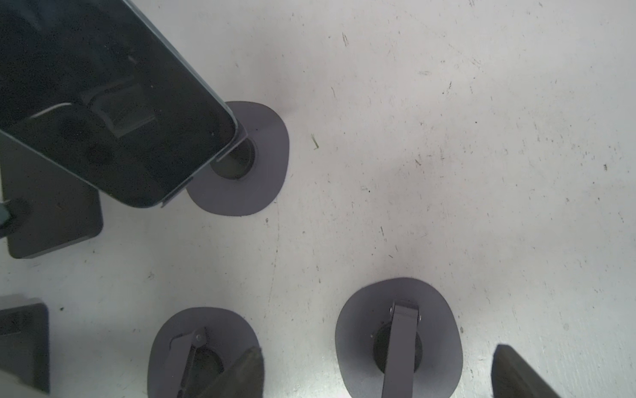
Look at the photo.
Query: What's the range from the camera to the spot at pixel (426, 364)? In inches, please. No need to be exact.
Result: 7 inches
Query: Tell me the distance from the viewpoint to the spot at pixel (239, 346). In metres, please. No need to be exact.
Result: 0.21 metres
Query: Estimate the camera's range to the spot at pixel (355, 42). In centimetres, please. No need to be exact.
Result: 22 centimetres
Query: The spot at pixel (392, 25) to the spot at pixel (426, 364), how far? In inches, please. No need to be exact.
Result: 9 inches
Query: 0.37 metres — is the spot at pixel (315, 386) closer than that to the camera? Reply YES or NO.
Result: YES
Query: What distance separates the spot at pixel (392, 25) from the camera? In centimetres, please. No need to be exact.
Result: 22 centimetres
